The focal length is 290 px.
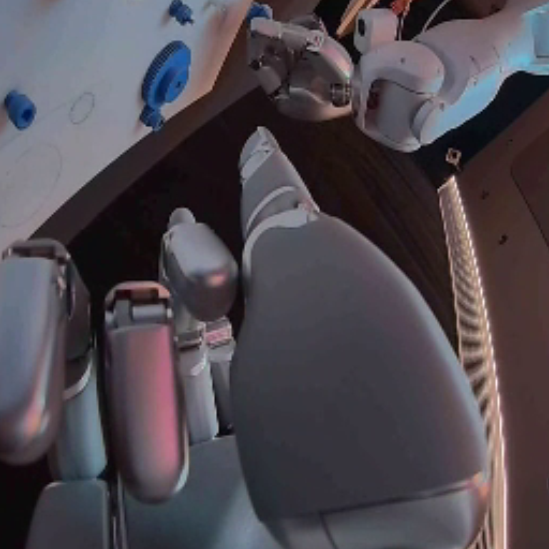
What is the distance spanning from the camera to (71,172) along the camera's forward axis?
0.689ft

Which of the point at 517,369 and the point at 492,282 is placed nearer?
the point at 517,369

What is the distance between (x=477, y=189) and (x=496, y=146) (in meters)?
0.496

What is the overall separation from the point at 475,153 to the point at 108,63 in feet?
10.749

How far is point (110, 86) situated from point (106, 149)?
68 millimetres

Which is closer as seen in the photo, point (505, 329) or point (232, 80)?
point (232, 80)

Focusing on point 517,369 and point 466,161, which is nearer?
point 517,369

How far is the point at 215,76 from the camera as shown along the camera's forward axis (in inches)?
15.11

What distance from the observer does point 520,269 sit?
147.6 cm

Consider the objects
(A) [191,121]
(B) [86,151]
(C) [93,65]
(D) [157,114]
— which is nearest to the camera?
(C) [93,65]

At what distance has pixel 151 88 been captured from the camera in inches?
9.00

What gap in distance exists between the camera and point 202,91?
1.238ft

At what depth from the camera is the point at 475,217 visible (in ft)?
6.808

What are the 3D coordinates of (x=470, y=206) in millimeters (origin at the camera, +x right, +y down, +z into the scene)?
(1727, -463, 2183)

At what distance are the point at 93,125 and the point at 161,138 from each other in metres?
0.192

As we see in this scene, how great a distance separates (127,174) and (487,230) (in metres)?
2.412

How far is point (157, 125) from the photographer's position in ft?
0.893

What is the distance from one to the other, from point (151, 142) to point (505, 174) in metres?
2.741

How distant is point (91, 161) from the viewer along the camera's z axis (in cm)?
22.9

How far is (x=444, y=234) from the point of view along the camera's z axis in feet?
7.596

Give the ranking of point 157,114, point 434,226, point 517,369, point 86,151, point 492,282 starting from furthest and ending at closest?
1. point 434,226
2. point 492,282
3. point 517,369
4. point 157,114
5. point 86,151

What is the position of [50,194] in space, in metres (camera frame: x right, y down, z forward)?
(-0.188, -0.053, 0.195)

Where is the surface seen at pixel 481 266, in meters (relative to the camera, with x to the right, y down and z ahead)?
(1.489, -0.034, 1.778)
